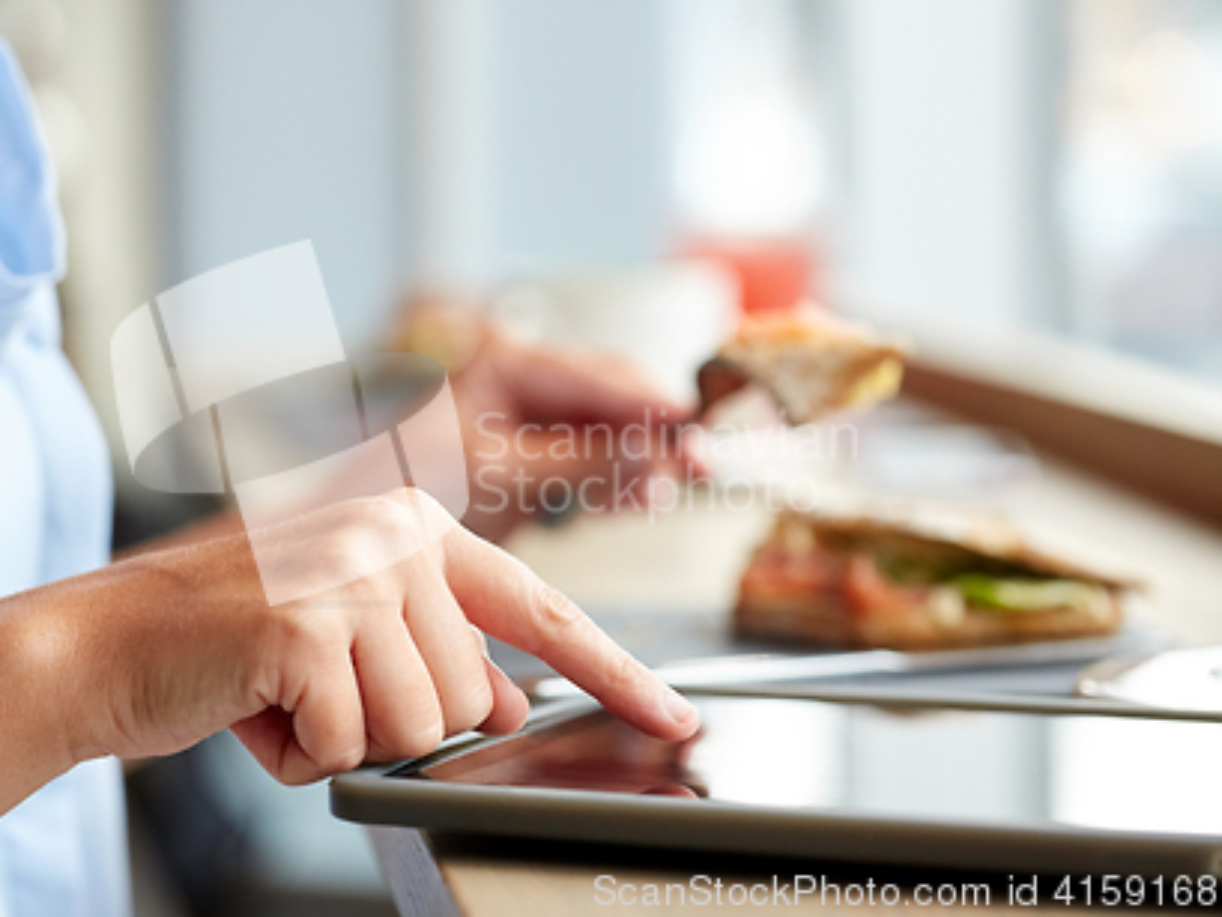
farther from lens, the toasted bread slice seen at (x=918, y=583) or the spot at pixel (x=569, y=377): the spot at pixel (x=569, y=377)
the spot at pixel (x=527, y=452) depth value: 755 mm
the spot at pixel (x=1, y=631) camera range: 429 mm
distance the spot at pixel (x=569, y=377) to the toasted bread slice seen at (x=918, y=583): 165 mm
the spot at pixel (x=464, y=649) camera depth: 432 mm
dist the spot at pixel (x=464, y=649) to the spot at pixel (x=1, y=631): 95 mm
